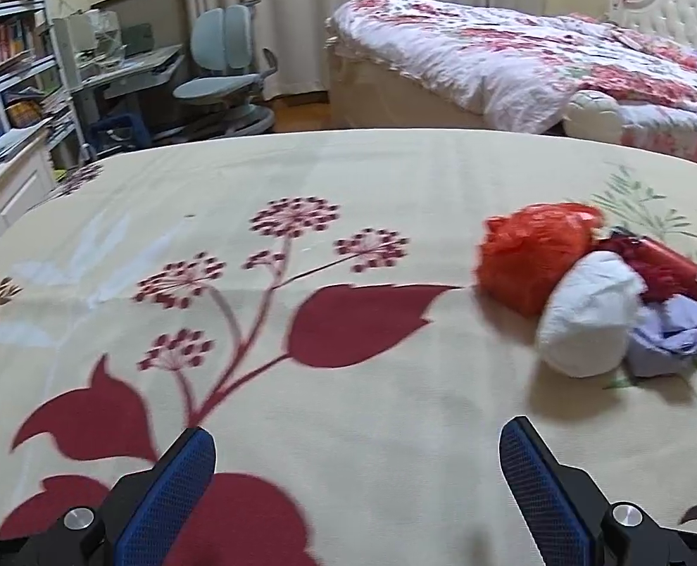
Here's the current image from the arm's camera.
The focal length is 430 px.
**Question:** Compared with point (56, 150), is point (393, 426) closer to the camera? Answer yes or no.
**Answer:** Yes.

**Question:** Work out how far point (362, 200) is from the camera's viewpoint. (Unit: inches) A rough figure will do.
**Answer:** It's roughly 11 inches from the lens.

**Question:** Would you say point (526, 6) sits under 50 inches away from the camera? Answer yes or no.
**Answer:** No.

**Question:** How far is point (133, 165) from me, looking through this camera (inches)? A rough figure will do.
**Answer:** About 16 inches from the camera.

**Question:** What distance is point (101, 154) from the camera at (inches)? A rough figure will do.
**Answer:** 62 inches.

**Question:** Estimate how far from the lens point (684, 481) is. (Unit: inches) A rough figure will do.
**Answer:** About 4 inches.

